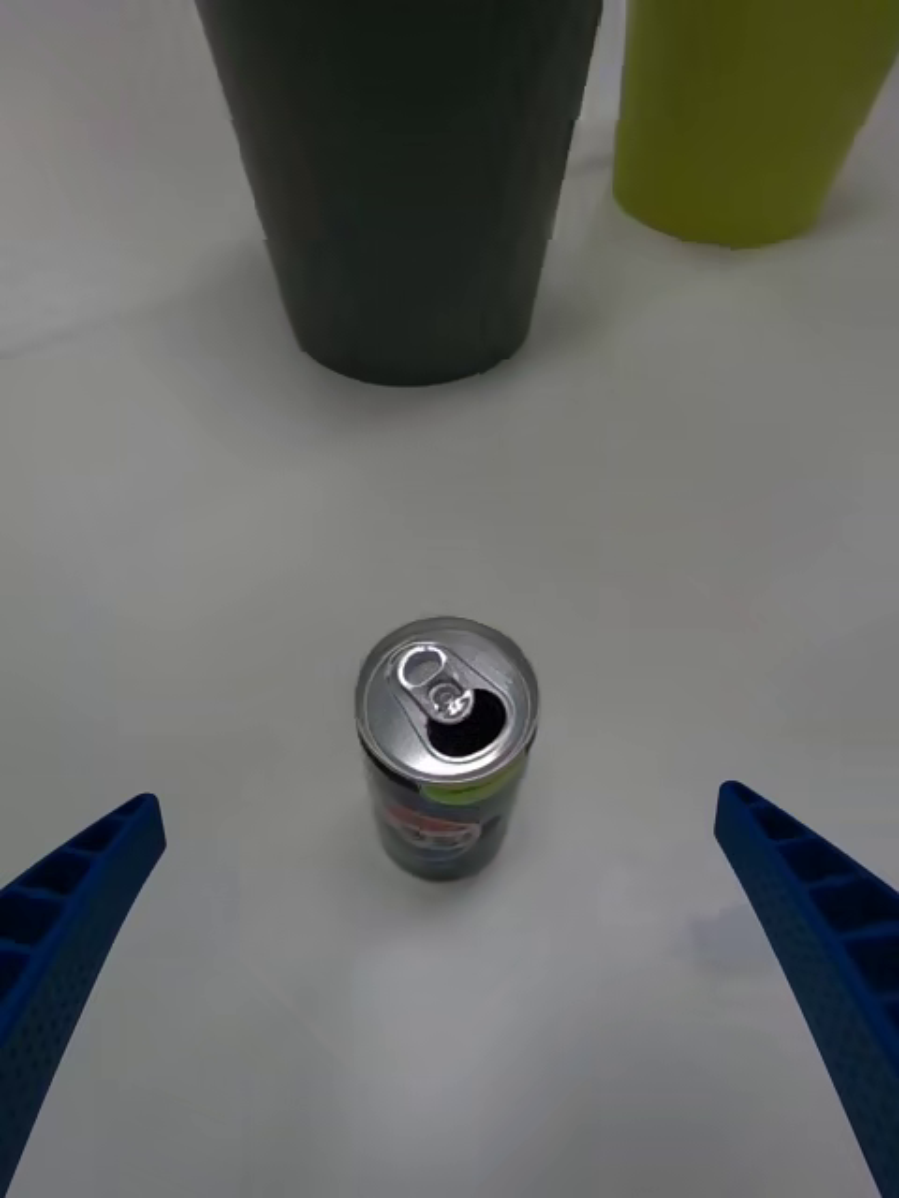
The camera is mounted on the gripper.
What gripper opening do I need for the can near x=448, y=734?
Something like 0.045 metres.
